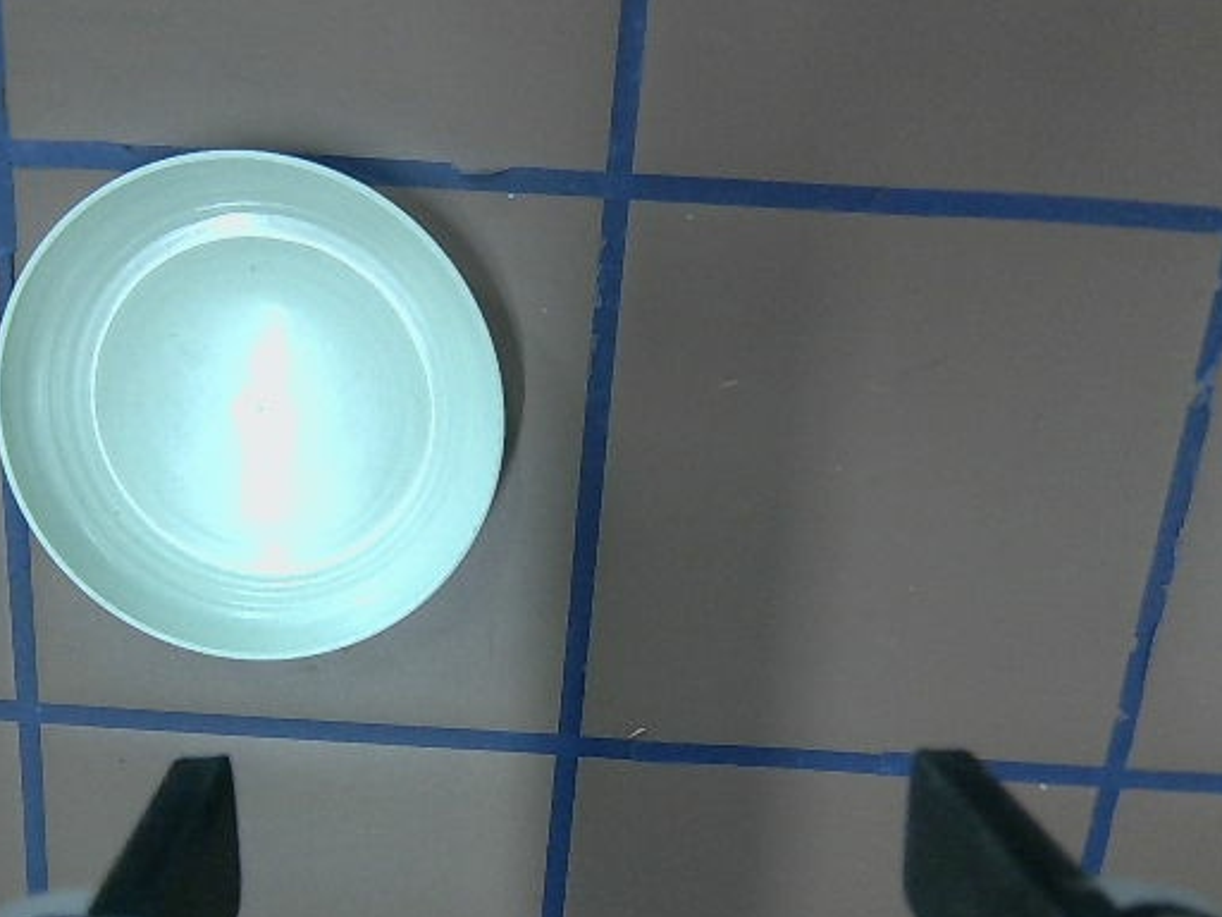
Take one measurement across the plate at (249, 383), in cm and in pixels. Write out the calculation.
True size ≈ 20.0 cm
Opposite edges: (248, 151), (248, 657)
Apparent size = 657 − 151 = 506 px
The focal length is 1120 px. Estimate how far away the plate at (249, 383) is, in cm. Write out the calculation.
Distance = focal length × true size ÷ apparent size = 1120 × 20.0 ÷ 506 = 44.3 cm
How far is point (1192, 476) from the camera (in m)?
0.453
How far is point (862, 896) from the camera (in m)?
0.512
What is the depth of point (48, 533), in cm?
44.5
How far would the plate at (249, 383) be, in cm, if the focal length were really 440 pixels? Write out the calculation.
Distance = focal length × true size ÷ apparent size = 440 × 20.0 ÷ 506 = 17.4 cm
